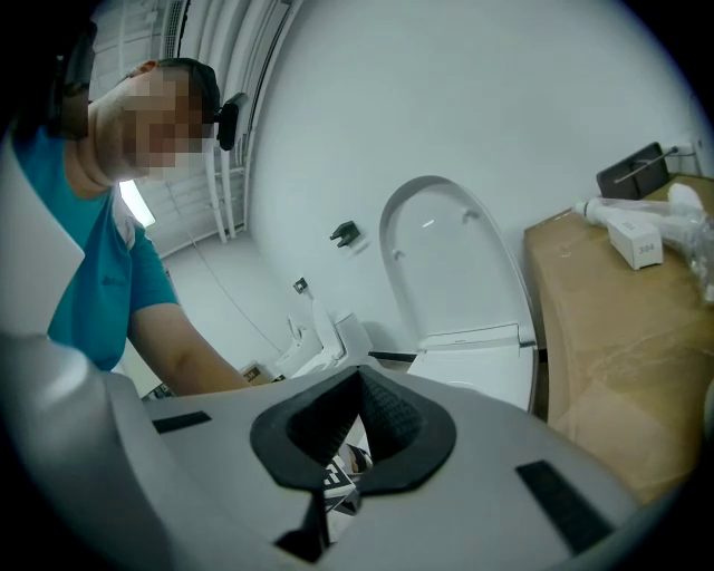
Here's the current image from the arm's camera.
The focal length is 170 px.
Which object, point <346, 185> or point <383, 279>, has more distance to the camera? point <383, 279>
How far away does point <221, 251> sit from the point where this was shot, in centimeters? about 237.8 cm
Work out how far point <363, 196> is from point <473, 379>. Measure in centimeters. about 91.2 cm
